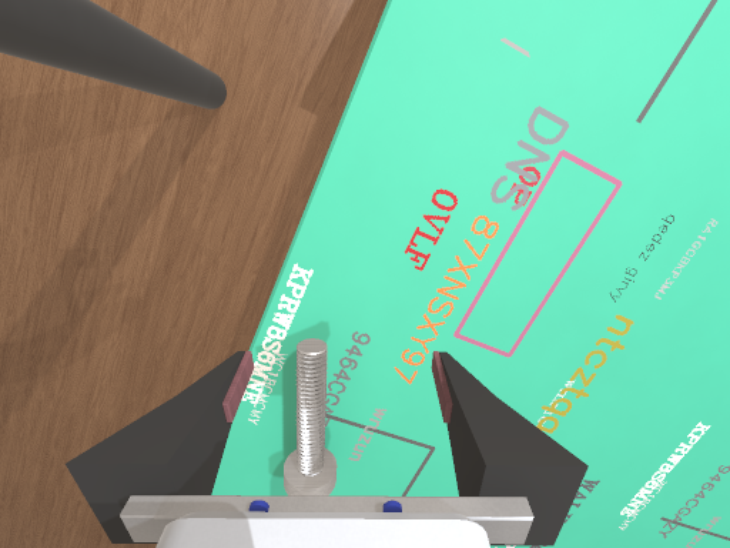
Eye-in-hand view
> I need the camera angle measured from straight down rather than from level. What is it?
roughly 20 degrees
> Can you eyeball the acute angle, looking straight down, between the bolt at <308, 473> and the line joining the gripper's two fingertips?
roughly 87 degrees
